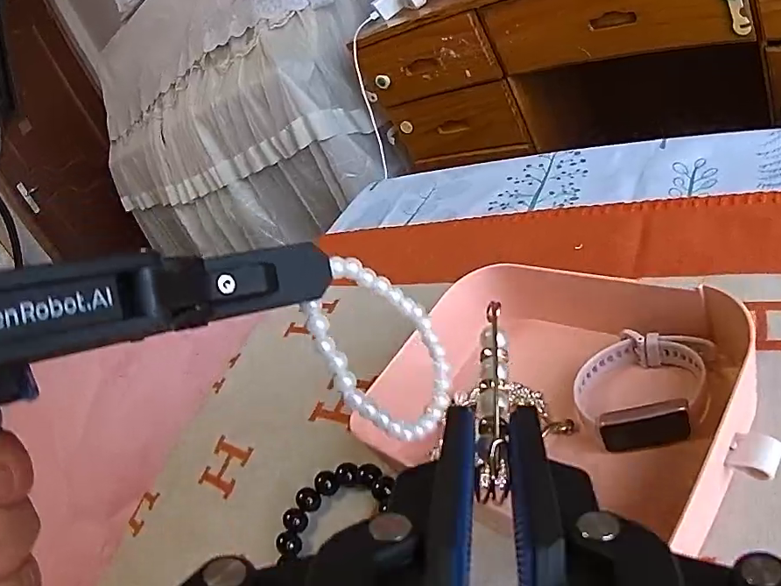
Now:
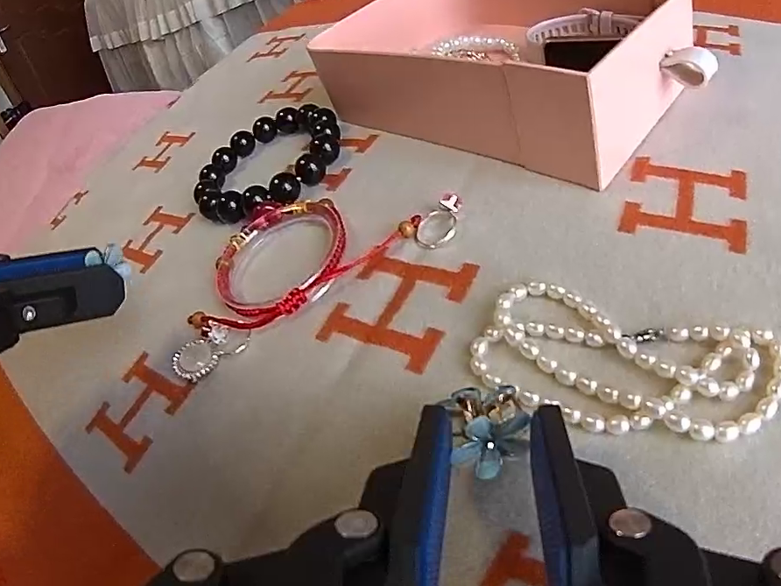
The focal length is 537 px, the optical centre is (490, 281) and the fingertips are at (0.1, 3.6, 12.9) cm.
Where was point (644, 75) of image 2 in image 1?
[713, 478]
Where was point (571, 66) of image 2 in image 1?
[633, 448]
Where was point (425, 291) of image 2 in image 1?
out of view
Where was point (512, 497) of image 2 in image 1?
out of view
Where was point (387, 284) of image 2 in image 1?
out of view
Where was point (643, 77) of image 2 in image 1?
[712, 480]
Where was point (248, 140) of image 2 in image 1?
[313, 497]
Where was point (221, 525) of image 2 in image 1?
out of view
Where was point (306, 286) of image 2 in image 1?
out of view
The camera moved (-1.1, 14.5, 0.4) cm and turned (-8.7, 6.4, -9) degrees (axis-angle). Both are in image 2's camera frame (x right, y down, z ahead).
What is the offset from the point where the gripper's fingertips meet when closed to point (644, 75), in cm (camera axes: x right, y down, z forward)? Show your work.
Match in image 1: (713, 478)
Lens distortion: too large to triangulate
Depth ≈ 19.4 cm
Right of the camera ≈ 6.1 cm
Down from the camera ≈ -8.1 cm
From the fingertips = (right, down, depth) - fingertips = (6.1, -8.1, 19.4) - (0.1, 3.6, 12.9) = (6.0, -11.7, 6.5) cm
Between the fingers? no
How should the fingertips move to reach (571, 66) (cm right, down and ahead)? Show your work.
Match in image 1: (633, 448)
Lens distortion: too large to triangulate
Depth ≈ 24.0 cm
Right of the camera ≈ 3.9 cm
Down from the camera ≈ -10.3 cm
From the fingertips = (right, down, depth) - fingertips = (3.9, -10.3, 24.0) - (0.1, 3.6, 12.9) = (3.8, -13.9, 11.1) cm
Between the fingers? no
